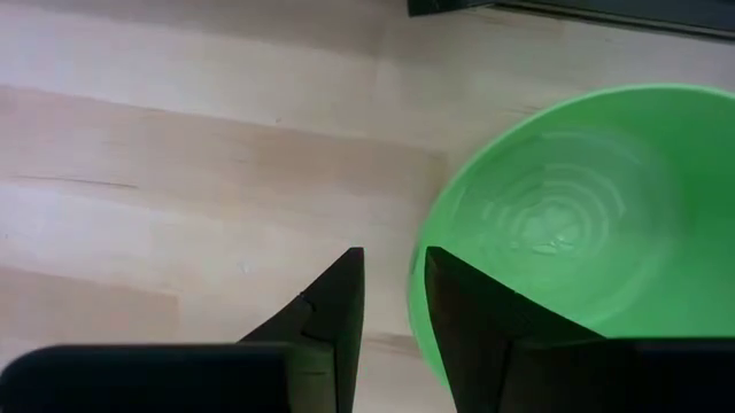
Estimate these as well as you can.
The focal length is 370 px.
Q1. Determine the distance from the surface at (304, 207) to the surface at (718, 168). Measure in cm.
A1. 14.7 cm

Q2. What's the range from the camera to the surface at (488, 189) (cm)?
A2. 13.9 cm

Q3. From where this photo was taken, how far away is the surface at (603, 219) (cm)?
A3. 13.7 cm

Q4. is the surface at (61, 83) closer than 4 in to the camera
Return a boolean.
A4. false

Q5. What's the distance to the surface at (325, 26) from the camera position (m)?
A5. 0.136 m

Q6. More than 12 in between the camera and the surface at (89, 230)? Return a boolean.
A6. false

